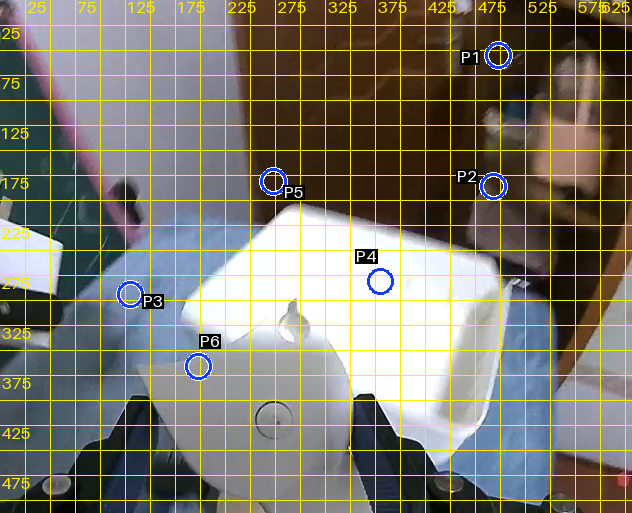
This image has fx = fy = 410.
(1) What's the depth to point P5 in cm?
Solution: 167.6 cm or so.
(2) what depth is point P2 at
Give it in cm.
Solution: 79.4 cm.
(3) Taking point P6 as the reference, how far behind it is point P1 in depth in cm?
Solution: By about 94.2 cm.
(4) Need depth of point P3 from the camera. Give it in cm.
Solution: Point P3 sits about 54.1 cm away.
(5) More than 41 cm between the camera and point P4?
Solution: Yep
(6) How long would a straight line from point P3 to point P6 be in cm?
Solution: Best guess: 49.9 cm.
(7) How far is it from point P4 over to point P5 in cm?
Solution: About 120.6 cm apart.
